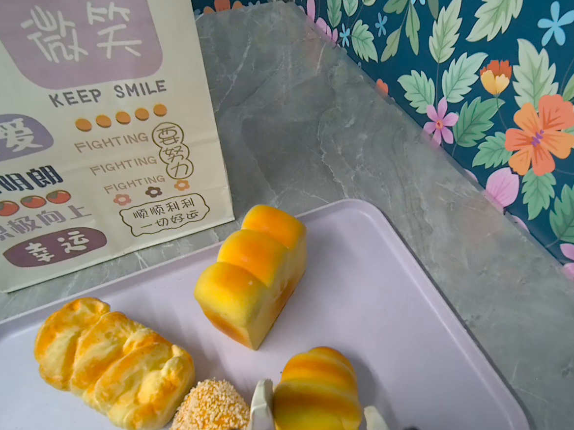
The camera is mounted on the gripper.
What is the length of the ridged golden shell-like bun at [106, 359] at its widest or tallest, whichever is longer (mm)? about 111 millimetres
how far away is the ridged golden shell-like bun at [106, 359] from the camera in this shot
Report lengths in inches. about 9.0 inches
